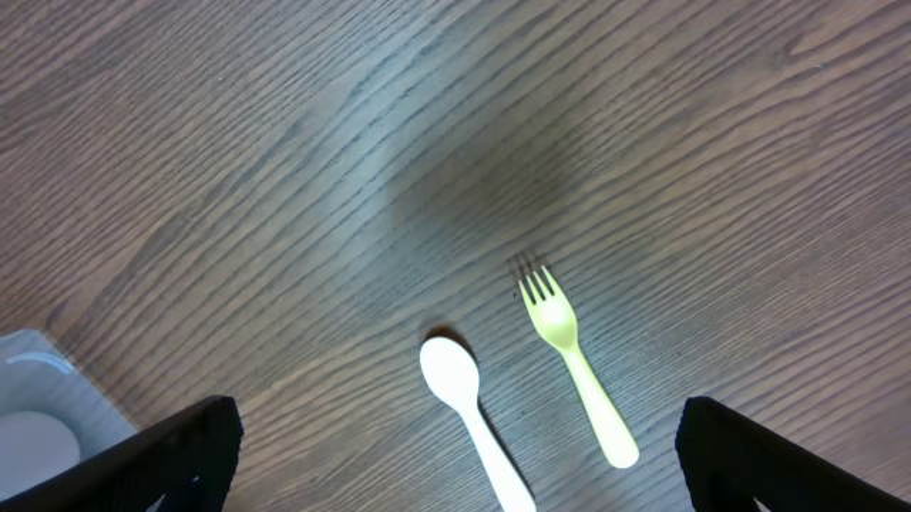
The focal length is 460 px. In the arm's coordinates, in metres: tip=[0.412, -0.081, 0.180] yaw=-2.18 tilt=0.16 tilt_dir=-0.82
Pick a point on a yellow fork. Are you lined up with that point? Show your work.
Yellow fork: pixel (577, 356)
Where the gripper would land: (442, 228)
Error right in the image ≈ 0.085 m
Error up in the image ≈ -0.080 m
Image right, in the arm's axes = (cos(yaw), sin(yaw)) = (cos(-2.18), sin(-2.18)) = (-0.572, -0.820)
Image up, in the arm's axes = (-sin(yaw), cos(yaw)) = (0.820, -0.572)
Move = error right × image right + error up × image up = 0.085 × (-0.572, -0.820) + (-0.080) × (0.820, -0.572) = (-0.114, -0.024) m
New position = tip + move = (0.412, -0.081) + (-0.114, -0.024) = (0.298, -0.105) m
Length of the move = √((-0.114)² + (-0.024)²) = 0.116 m
Lined up (within 0.02 m)? 0.116 ≥ 0.02, so no
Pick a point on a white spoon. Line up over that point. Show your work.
White spoon: pixel (470, 413)
Where the gripper would land: (442, 228)
Error right in the image ≈ 0.019 m
Error up in the image ≈ -0.123 m
Image right, in the arm's axes = (cos(yaw), sin(yaw)) = (cos(-2.18), sin(-2.18)) = (-0.572, -0.820)
Image up, in the arm's axes = (-sin(yaw), cos(yaw)) = (0.820, -0.572)
Move = error right × image right + error up × image up = 0.019 × (-0.572, -0.820) + (-0.123) × (0.820, -0.572) = (-0.112, 0.055) m
New position = tip + move = (0.412, -0.081) + (-0.112, 0.055) = (0.300, -0.026) m
Length of the move = √((-0.112)² + 0.055²) = 0.125 m
Already lined up (within 0.02 m)? 0.125 ≥ 0.02, so no
